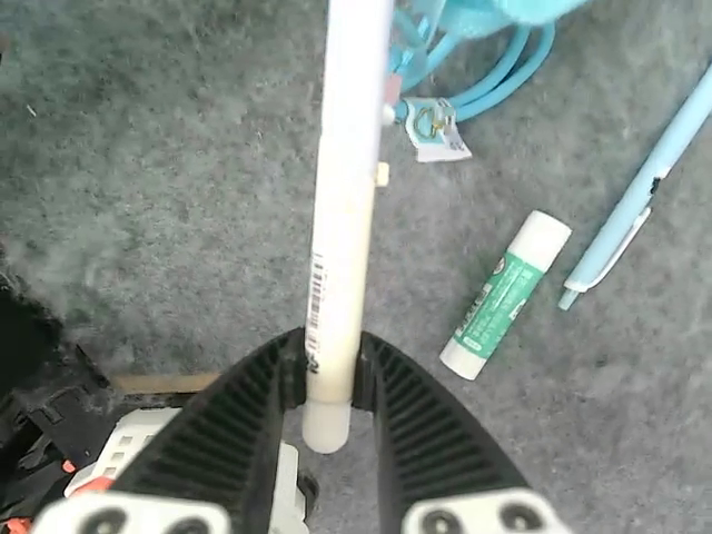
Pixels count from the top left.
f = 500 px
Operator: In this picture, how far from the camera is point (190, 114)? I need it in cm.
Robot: 21.2cm
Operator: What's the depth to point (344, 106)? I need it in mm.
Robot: 103mm
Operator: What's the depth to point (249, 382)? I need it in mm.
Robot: 110mm
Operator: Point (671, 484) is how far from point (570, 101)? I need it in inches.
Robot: 8.5in
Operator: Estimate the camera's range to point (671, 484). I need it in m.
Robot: 0.277m
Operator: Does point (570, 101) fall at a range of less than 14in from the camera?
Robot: yes
